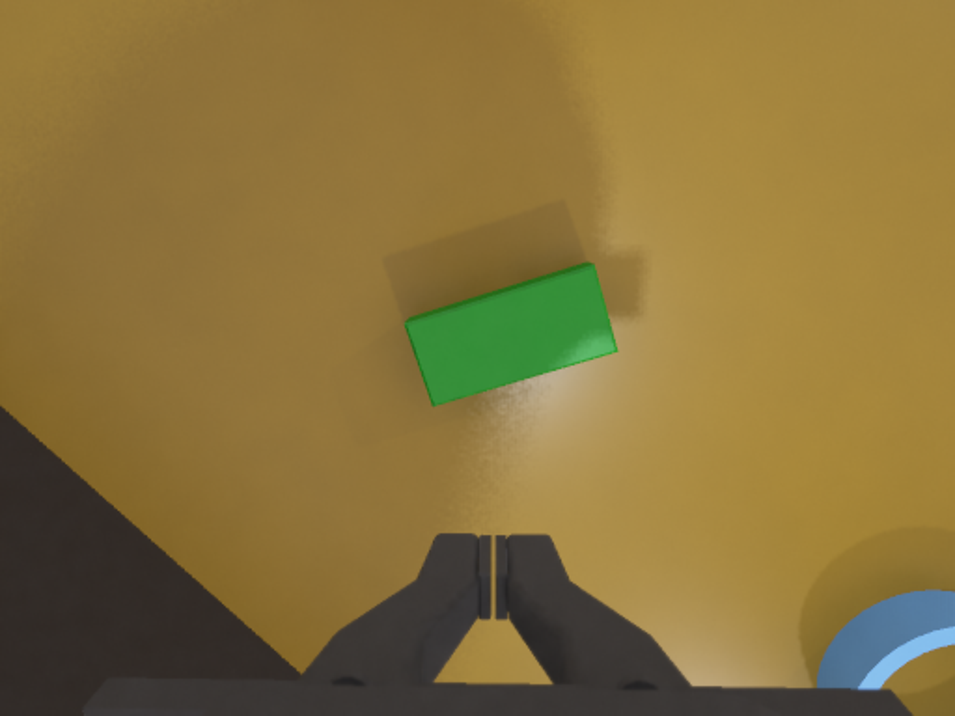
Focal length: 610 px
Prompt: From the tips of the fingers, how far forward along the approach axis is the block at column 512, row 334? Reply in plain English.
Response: I'd say 11.5 centimetres.

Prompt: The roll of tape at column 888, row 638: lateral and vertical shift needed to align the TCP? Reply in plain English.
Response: Roughly 16.7 centimetres to the right and 10.5 centimetres down.

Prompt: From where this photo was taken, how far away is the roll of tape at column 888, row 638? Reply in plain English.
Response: It's roughly 25.6 centimetres from the lens.

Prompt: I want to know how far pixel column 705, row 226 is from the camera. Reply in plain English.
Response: About 23.8 centimetres from the camera.

